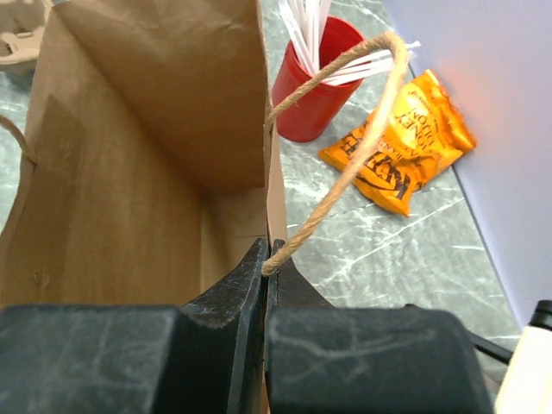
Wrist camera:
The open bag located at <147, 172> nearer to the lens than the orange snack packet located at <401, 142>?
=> Yep
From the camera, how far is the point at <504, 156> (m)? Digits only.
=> 0.528
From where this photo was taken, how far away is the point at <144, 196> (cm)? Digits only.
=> 27.3
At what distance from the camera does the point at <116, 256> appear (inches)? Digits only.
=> 9.1
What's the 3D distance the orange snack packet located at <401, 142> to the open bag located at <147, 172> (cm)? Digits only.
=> 42.2
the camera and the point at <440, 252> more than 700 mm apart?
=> Nope
